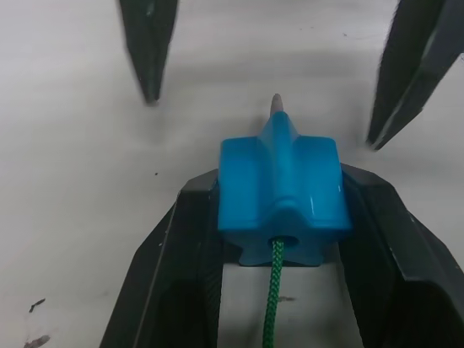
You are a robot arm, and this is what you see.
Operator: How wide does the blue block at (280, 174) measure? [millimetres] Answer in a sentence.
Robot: Side to side, the width of the blue block at (280, 174) is about 29 millimetres.
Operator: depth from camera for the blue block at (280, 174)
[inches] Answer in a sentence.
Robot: The range from the camera to the blue block at (280, 174) is 2.9 inches.
